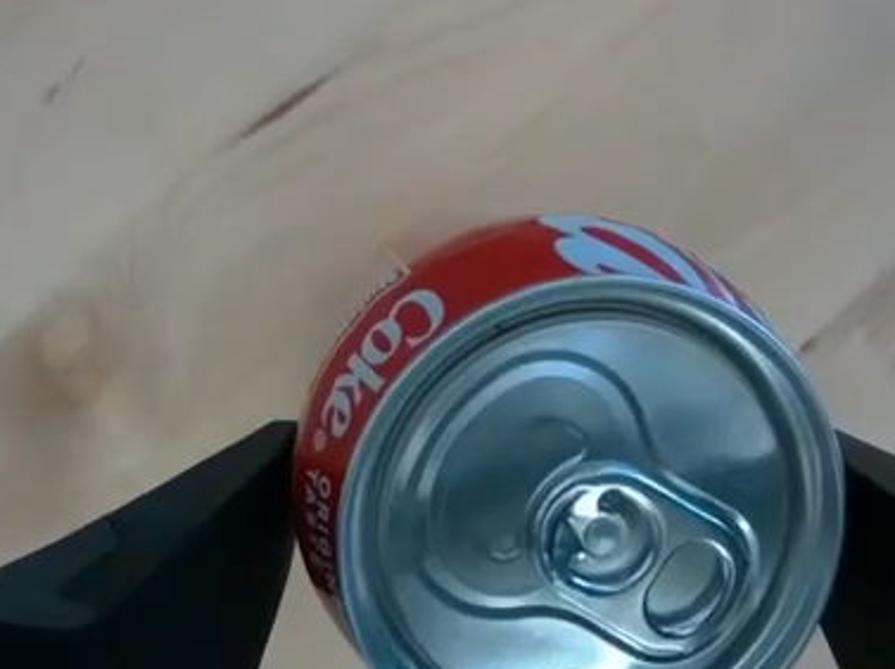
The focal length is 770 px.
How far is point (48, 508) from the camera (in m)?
0.193
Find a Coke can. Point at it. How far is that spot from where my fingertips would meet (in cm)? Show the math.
Where the fingertips would meet: at (526, 453), depth ≈ 11.0 cm
Coke can: at (573, 478), depth ≈ 8.3 cm
Forward = object depth - fingertip depth = 8.3 - 11.0 = -2.7 cm
Right of the fingertips ≈ 0.3 cm
Down from the fingertips ≈ -0.2 cm
Distance = √(forward² + right² + down²) = √((-2.7)² + 0.3² + (-0.2)²) = 2.7 cm
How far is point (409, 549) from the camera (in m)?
0.082
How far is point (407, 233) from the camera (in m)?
0.194
